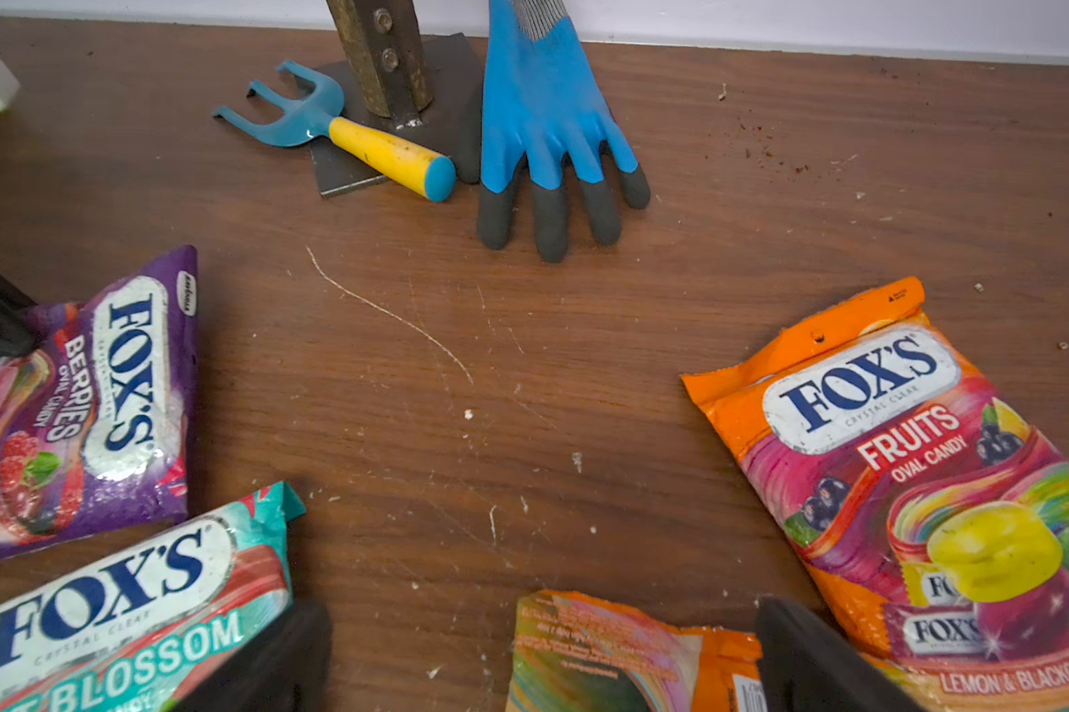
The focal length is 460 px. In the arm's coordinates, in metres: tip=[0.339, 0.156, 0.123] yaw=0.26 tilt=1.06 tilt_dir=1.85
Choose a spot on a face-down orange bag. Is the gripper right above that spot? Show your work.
Face-down orange bag: pixel (614, 686)
Going straight down, the gripper lands at: (535, 662)
Offset right in the image: about 0.027 m
Offset up in the image: about -0.007 m
Image right, in the arm's axes = (cos(yaw), sin(yaw)) = (cos(0.26), sin(0.26)) = (0.966, 0.257)
Image up, in the arm's axes = (-sin(yaw), cos(yaw)) = (-0.257, 0.966)
Move = offset right * image right + offset up * image up = 0.027 * (0.966, 0.257) + (-0.007) * (-0.257, 0.966) = (0.028, 0.000) m
Goal = tip + move = (0.339, 0.156) + (0.028, 0.000) = (0.367, 0.156) m
Length of the move = sqrt(0.028^2 + 0.000^2) = 0.028 m
Lined up (within 0.02 m)? 0.028 >= 0.02, so no
